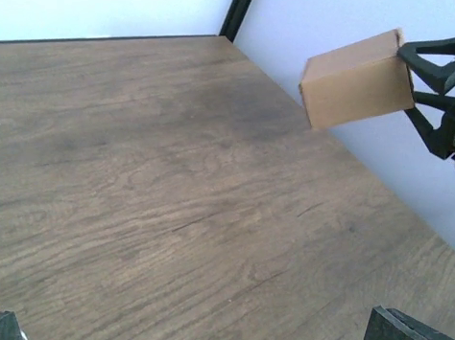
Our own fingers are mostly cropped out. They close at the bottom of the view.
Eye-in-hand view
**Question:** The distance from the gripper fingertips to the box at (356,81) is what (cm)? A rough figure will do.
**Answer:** ~40 cm.

